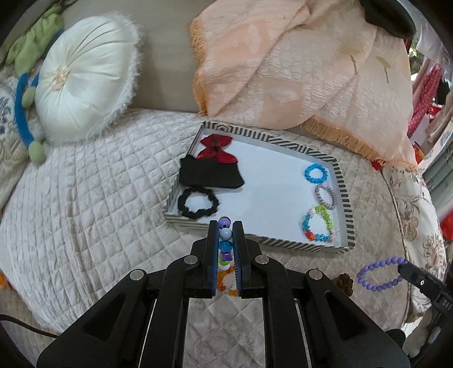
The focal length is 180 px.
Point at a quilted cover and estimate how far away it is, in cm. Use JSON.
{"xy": [84, 219], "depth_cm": 23.4}
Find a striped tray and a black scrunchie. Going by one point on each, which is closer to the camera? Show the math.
Striped tray: pixel (274, 199), depth: about 31.1 cm
Black scrunchie: pixel (200, 212), depth: about 26.8 cm
Depths: 26.8 < 31.1
Closer: black scrunchie
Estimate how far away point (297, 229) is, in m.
0.281
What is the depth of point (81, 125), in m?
0.295
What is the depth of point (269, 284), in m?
0.062
